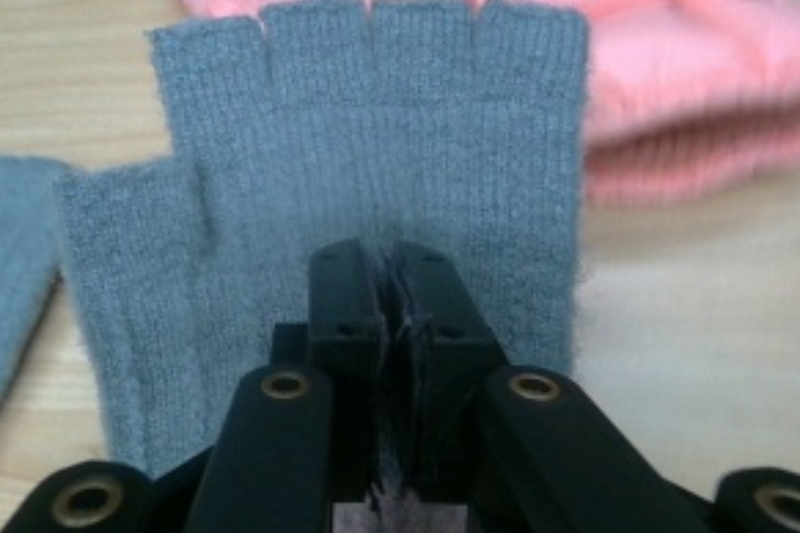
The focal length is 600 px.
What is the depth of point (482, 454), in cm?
7.4
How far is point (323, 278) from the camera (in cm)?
9.2
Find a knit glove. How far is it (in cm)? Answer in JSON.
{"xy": [378, 125], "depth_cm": 11.5}
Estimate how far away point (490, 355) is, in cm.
7.6
